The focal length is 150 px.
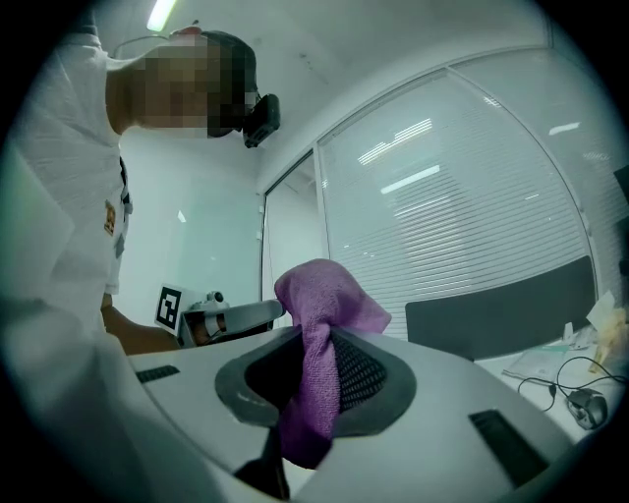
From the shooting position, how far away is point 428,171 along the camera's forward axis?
0.539 meters

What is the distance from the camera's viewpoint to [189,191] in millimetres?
1217

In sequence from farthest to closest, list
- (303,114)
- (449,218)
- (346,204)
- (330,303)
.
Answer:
(303,114)
(346,204)
(449,218)
(330,303)

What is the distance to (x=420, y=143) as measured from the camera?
570 millimetres

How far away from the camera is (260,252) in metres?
1.562

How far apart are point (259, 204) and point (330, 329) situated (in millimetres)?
1885

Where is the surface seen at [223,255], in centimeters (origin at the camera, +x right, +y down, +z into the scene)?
(-88.7, 5.0, 130.4)

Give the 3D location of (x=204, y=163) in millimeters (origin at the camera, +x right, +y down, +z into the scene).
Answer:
(-1332, -1054, 1394)

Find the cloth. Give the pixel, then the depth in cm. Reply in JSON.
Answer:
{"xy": [320, 295], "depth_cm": 11.1}

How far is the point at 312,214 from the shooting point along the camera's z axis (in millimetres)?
1387

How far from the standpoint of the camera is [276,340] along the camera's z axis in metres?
0.078

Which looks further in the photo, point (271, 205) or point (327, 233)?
point (271, 205)

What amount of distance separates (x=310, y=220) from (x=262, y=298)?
909 millimetres

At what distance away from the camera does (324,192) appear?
999mm

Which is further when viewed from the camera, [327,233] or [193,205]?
[193,205]

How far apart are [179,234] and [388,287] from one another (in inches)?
66.04

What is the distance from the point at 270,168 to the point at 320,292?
1.965 metres

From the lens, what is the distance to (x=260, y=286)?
1.452 meters
